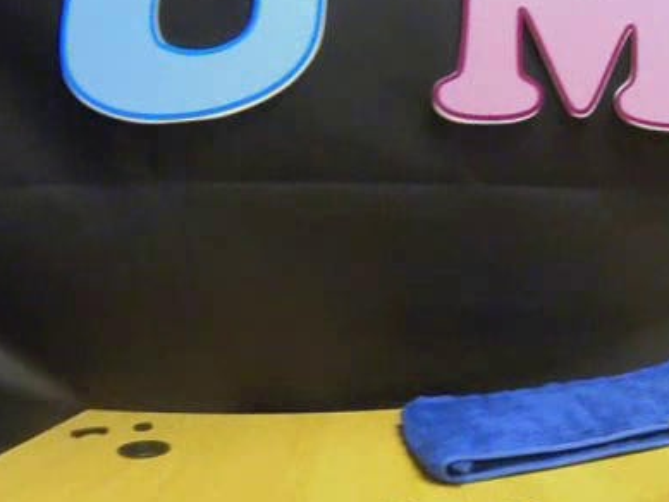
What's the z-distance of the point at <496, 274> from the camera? 572 mm
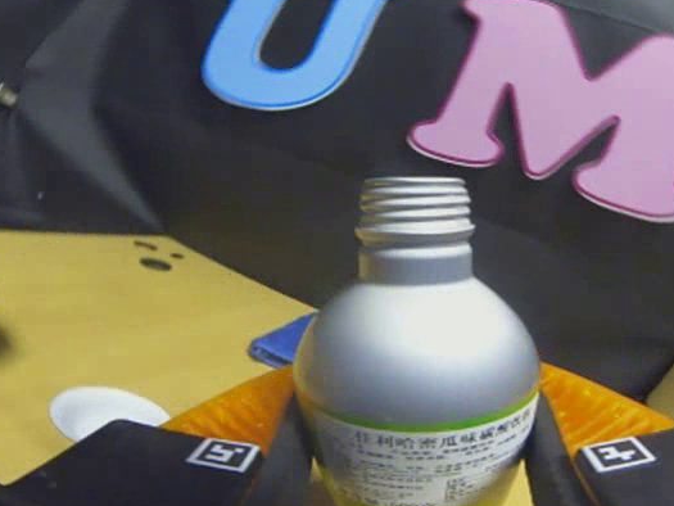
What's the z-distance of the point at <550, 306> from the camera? 482 mm
